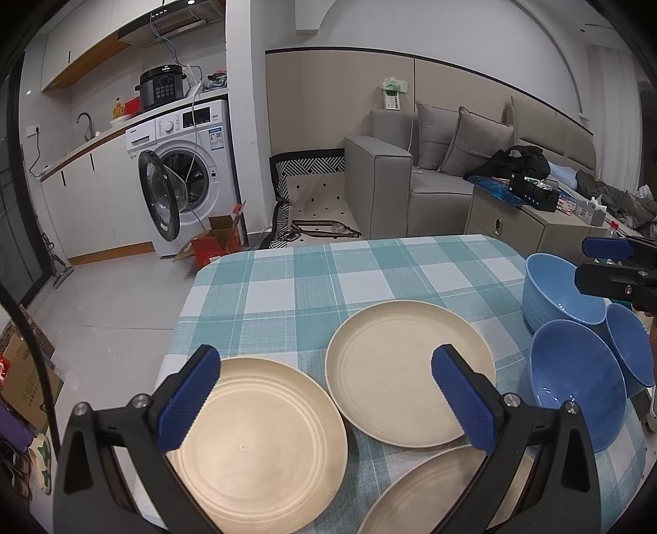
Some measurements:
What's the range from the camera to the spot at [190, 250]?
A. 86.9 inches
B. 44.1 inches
B
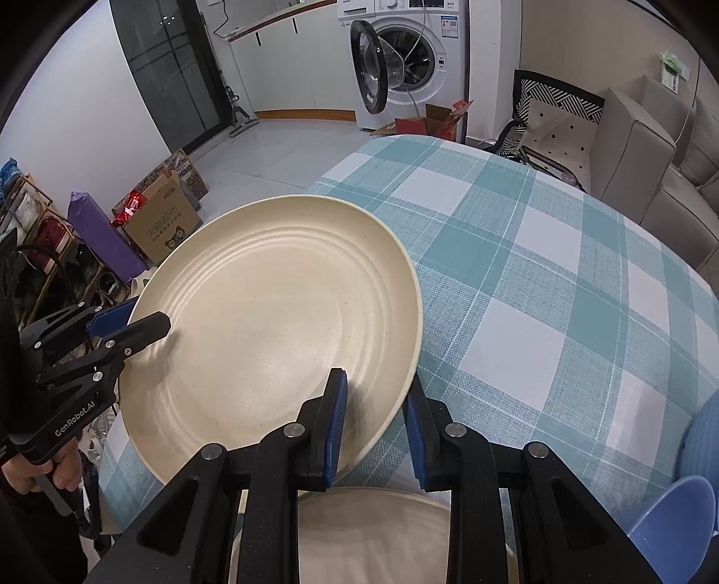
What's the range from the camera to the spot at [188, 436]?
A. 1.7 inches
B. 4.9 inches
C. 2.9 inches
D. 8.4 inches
B
